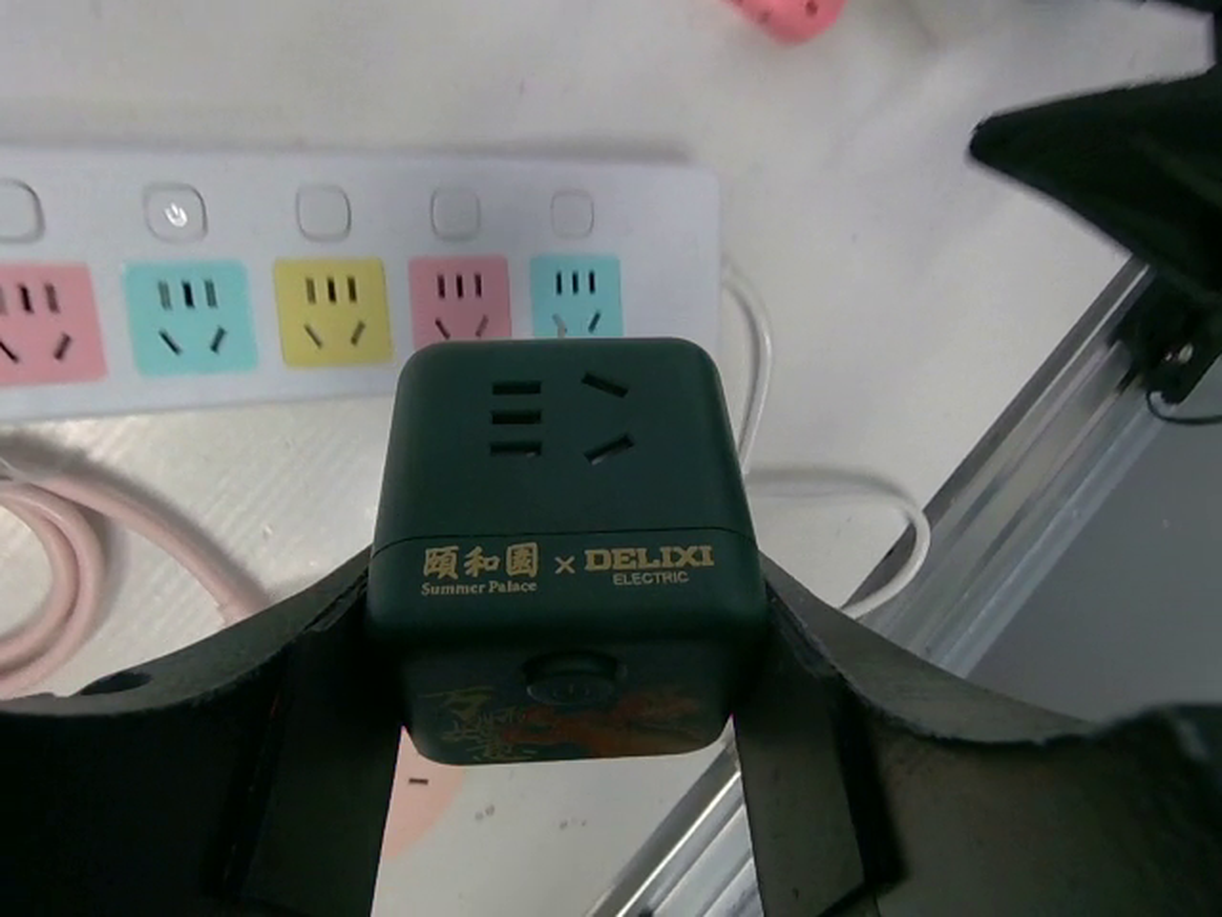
- Scanning upward from the bottom edge of the image, which of the long white power strip or the plug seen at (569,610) do you hit last?
Options: the plug | the long white power strip
- the long white power strip
- After mirroring the image horizontally, which of the two has the smaller x coordinate, the plug or the long white power strip?
Options: the plug | the long white power strip
- the plug
- Viewing this photo the right way up, on which side of the plug does the long white power strip appear: left or right?
Options: left | right
- left
- Suppose a depth sensor read the plug as exactly as far away as the long white power strip, and the reading for the long white power strip was accurate. Was the reading for the plug too low or too high?
Options: too high | too low
- too high
- Considering only the long white power strip and the plug, is the long white power strip in the background or the foreground?
Options: the foreground | the background
- the background
- If you spun the picture half a turn, which of the long white power strip or the plug would sit higher in the frame?
Options: the long white power strip | the plug
- the plug
